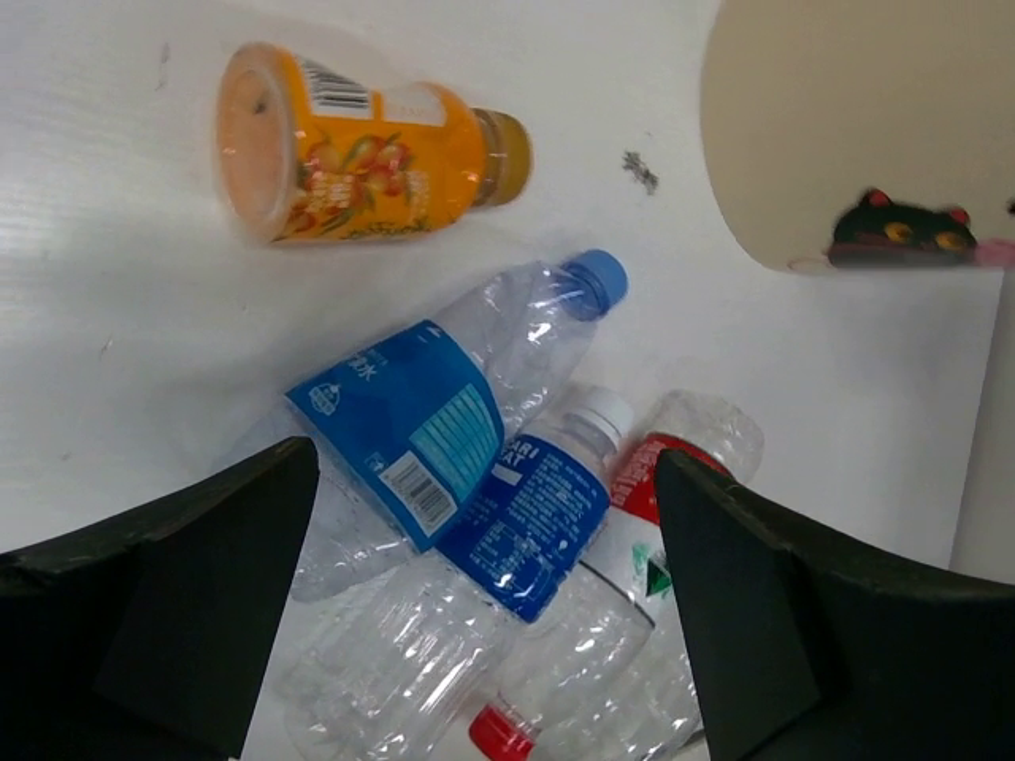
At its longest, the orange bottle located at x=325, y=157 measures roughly 0.116 m.
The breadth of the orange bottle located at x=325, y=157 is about 0.050 m.
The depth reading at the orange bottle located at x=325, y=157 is 0.188 m.
